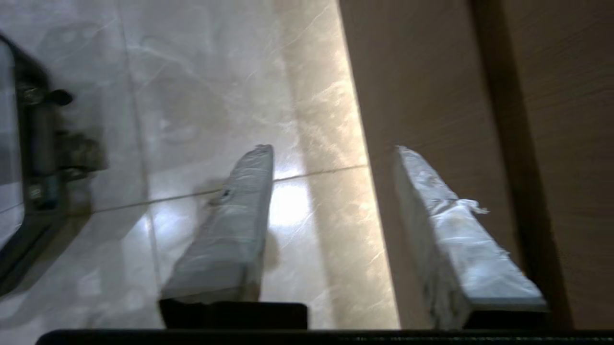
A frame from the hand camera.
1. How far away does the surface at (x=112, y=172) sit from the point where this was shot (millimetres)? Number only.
611
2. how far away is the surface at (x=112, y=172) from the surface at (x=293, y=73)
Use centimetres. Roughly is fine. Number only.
42
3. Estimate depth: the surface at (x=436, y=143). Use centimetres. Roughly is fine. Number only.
30
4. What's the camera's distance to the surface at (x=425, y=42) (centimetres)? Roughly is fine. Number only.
29
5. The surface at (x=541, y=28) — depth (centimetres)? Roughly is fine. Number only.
18
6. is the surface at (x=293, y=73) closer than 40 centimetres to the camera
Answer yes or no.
no
